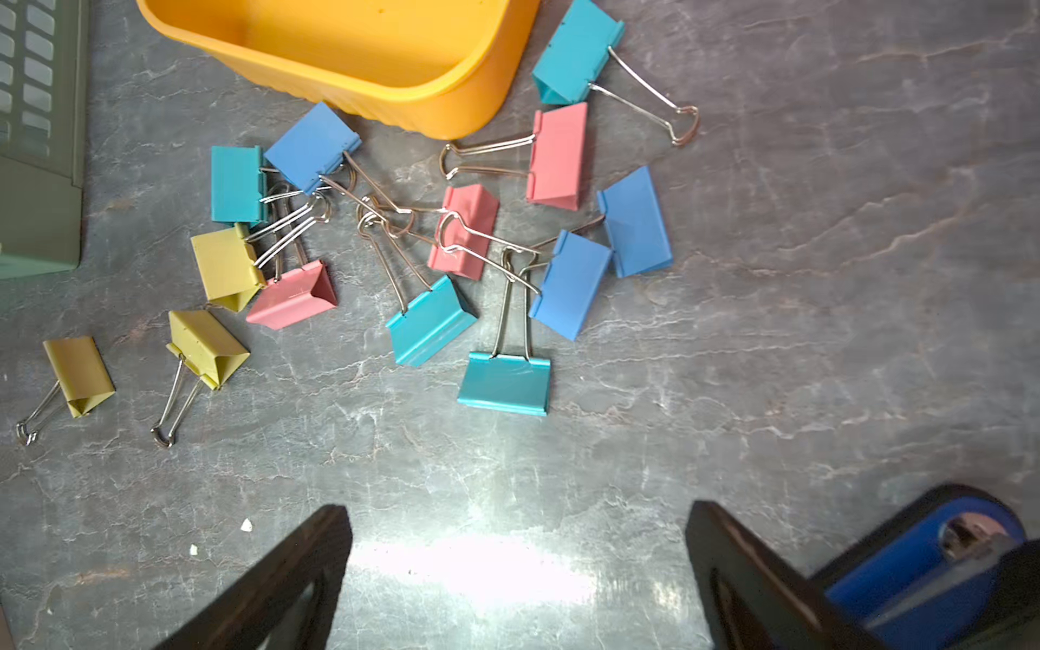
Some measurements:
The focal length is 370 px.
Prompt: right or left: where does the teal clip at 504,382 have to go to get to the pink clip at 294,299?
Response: left

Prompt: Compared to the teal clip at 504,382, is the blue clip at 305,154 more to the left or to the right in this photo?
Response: left

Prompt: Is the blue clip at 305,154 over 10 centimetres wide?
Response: no

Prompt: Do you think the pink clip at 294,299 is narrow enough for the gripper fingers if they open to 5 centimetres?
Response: yes

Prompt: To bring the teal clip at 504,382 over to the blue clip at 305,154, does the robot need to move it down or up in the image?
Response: up

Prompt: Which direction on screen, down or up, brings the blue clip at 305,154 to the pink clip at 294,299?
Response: down

